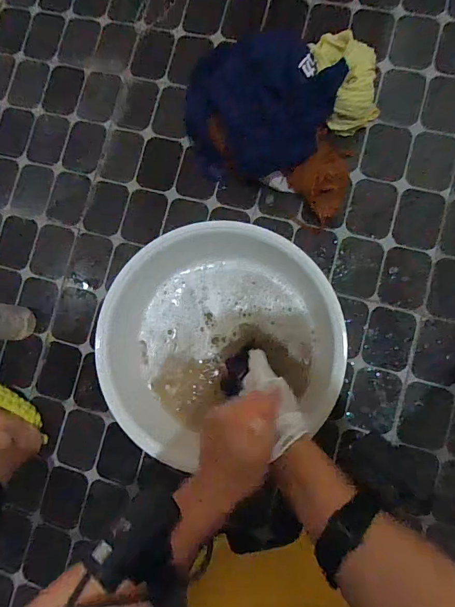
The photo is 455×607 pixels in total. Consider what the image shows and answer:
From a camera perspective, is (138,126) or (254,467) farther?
(138,126)

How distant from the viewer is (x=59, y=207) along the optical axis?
0.72 meters

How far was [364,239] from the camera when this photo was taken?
2.115ft

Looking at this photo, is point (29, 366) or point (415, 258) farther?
point (29, 366)

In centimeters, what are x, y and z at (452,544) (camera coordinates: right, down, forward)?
(31.1, 33.3, 55.4)

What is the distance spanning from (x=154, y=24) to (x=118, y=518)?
2.801 ft

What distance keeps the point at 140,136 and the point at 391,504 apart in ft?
2.35

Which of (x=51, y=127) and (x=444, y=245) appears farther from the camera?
(x=51, y=127)

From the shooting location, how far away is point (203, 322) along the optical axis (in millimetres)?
625

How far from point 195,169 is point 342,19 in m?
0.36

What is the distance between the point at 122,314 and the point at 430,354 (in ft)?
1.55

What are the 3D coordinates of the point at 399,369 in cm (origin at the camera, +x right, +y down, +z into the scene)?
(26.2, 10.1, 61.3)

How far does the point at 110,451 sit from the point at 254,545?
269mm

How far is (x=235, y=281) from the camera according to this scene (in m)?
0.64

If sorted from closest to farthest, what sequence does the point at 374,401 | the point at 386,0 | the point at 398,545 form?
the point at 398,545 < the point at 374,401 < the point at 386,0

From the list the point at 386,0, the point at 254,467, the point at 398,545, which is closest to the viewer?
the point at 398,545

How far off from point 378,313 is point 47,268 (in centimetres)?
56.6

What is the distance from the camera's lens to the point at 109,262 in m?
0.69

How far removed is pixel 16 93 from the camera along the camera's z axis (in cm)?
73.8

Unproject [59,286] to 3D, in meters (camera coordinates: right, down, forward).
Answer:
(-0.293, -0.029, 0.700)

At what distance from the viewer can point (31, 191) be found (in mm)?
725

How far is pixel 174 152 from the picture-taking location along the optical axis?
0.70 metres

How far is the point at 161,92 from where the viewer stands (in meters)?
0.71
